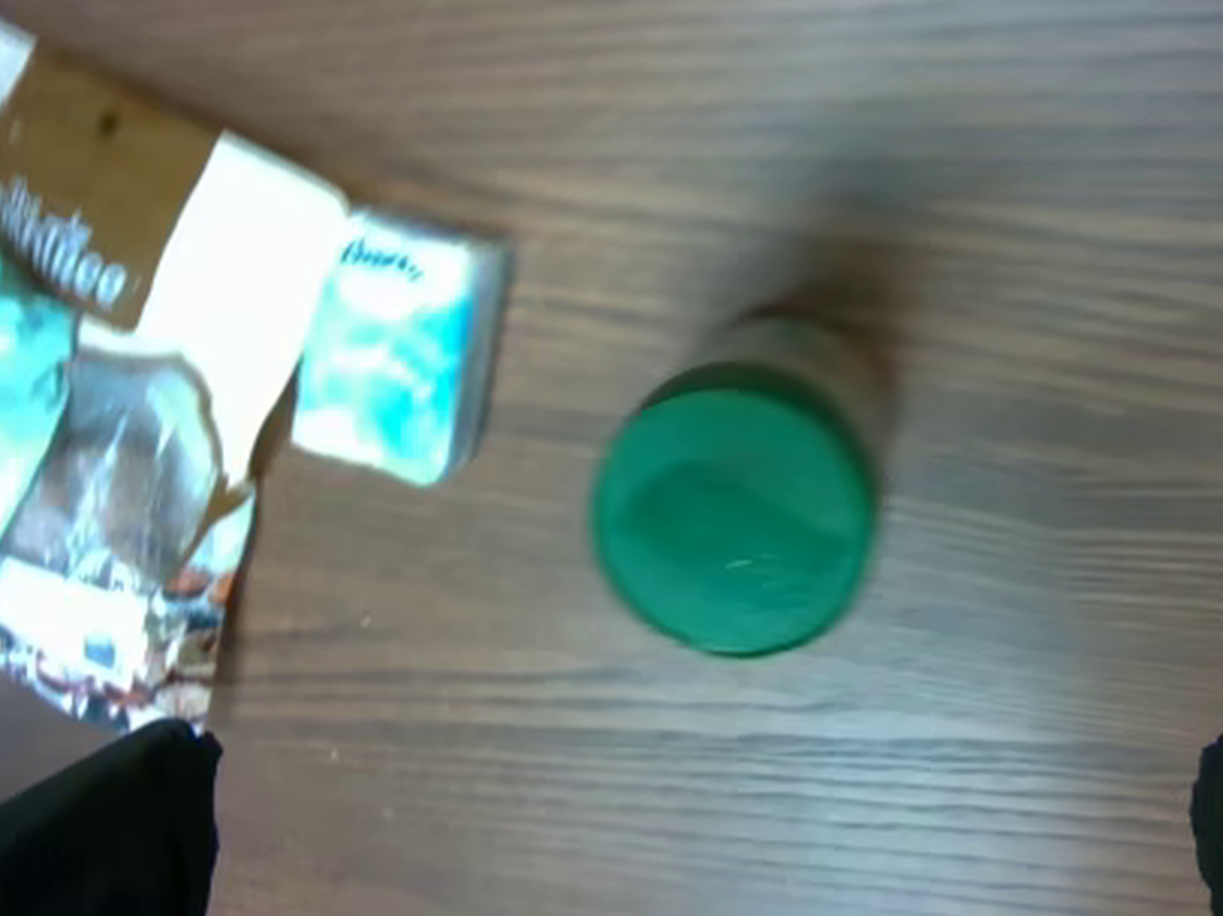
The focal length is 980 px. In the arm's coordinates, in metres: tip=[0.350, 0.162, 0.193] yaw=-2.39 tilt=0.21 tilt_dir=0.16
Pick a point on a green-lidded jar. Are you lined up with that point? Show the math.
Green-lidded jar: pixel (733, 501)
Where the gripper would land: (839, 389)
Gap right in the image ~ -0.022 m
Gap up in the image ~ -0.022 m
Image right, in the arm's axes = (cos(yaw), sin(yaw)) = (cos(-2.39), sin(-2.39)) = (-0.731, -0.683)
Image up, in the arm's axes = (-sin(yaw), cos(yaw)) = (0.683, -0.731)
Move = gap right * image right + gap up * image up = -0.022 * (-0.731, -0.683) + (-0.022) * (0.683, -0.731) = (0.001, 0.031) m
Target = tip + move = (0.350, 0.162) + (0.001, 0.031) = (0.351, 0.193) m
Length of the move = sqrt(0.001**2 + 0.031**2) = 0.031 m
Lined up (within 0.02 m)? 0.031 >= 0.02, so no
